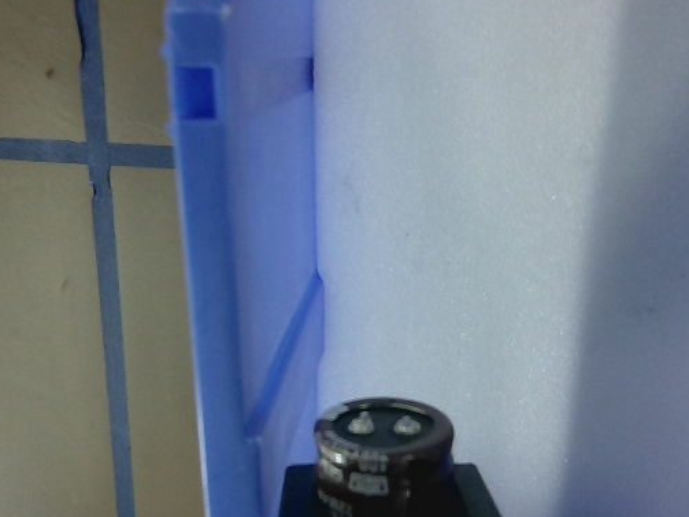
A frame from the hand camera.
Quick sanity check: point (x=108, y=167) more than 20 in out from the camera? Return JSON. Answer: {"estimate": false}
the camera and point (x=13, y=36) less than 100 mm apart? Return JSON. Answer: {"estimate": false}
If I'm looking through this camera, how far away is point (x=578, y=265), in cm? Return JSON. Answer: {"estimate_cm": 24.6}
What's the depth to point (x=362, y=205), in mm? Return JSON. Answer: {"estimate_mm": 247}
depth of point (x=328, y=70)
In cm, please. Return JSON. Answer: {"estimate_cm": 23.3}
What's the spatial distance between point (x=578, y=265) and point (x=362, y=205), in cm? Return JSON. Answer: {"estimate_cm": 8.7}
